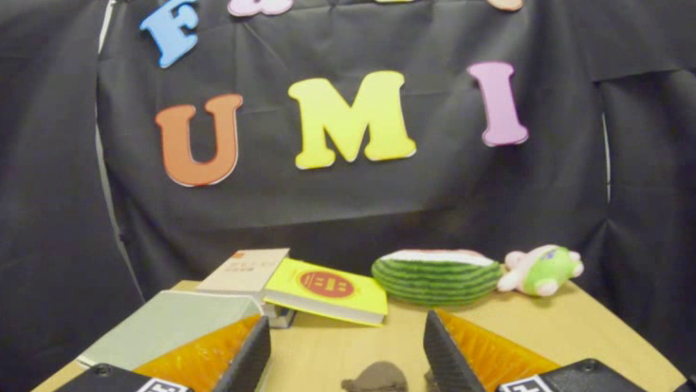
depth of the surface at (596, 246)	0.70 m
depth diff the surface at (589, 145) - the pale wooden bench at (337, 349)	0.19 m
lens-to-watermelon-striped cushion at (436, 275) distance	0.57 m
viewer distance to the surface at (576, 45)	0.62 m
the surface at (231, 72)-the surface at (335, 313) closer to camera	the surface at (335, 313)
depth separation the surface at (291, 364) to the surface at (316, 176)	0.37 m
